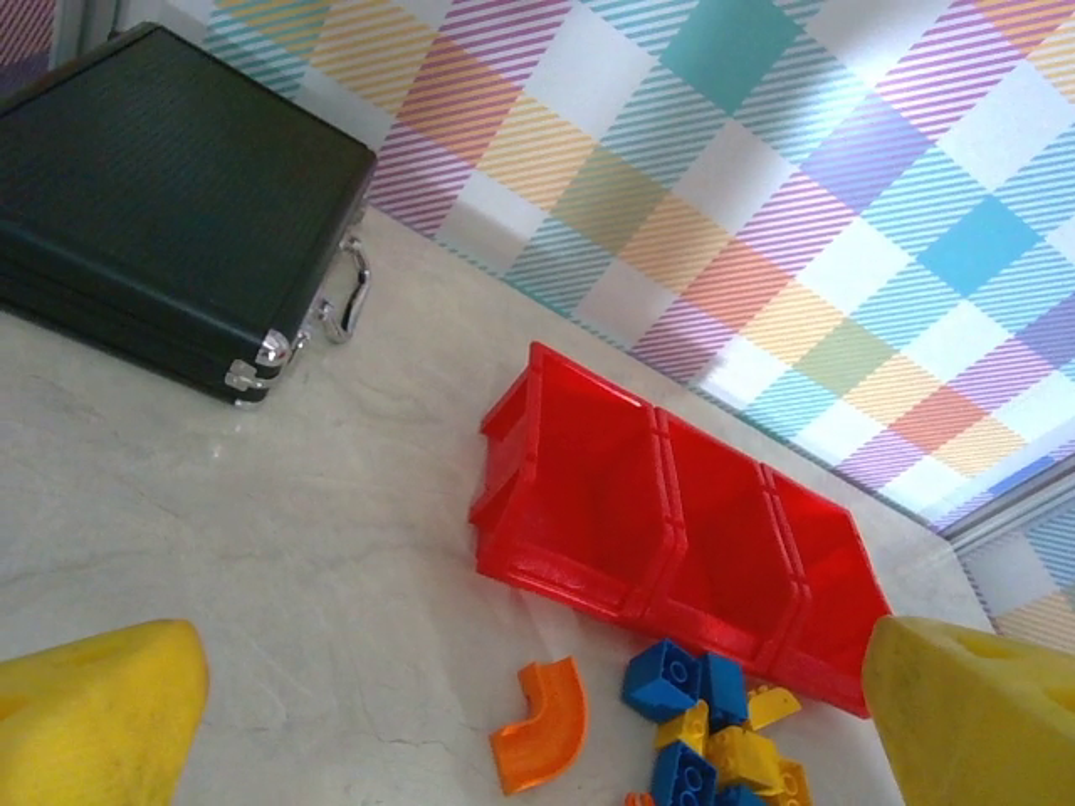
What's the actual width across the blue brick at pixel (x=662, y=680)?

Close to 0.05 metres.

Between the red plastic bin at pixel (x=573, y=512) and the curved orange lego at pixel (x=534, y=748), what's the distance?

That's roughly 0.19 metres.

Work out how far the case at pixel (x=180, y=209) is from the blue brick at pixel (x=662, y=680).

Estimated: 0.42 metres.

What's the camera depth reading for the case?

Somewhere near 0.40 metres.

